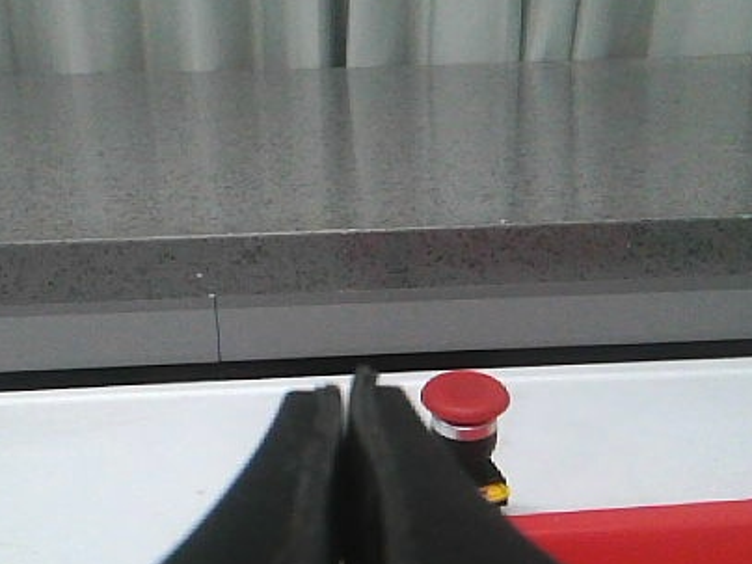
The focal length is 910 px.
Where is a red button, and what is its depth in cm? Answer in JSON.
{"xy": [462, 397], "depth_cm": 39.9}
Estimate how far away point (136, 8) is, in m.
1.057
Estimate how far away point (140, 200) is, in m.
0.615
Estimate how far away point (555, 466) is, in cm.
48.2
